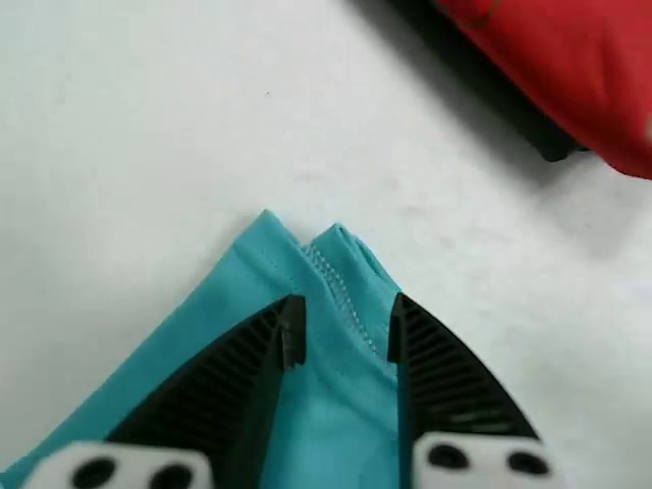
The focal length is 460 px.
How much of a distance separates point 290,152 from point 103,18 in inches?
3.90

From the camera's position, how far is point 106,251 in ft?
0.663

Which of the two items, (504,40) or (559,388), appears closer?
(504,40)

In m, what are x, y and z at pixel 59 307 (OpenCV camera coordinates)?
(-0.118, 0.028, 0.204)

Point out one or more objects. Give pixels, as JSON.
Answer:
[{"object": "teal shirt", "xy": [331, 409]}]

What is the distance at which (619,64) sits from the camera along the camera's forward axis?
147mm

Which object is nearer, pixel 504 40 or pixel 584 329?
pixel 504 40

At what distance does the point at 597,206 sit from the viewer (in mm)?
190

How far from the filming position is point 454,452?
7.6 centimetres

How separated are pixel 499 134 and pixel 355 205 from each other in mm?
66

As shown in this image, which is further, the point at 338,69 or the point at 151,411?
the point at 338,69

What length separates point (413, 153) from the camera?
0.194 meters

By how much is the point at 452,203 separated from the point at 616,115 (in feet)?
0.213

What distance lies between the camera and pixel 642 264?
191 mm

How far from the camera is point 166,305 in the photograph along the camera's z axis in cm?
20.2

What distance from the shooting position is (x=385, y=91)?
193 mm

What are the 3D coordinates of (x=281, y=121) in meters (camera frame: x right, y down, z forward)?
(-0.019, -0.052, 0.196)

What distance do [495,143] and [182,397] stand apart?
0.158 m
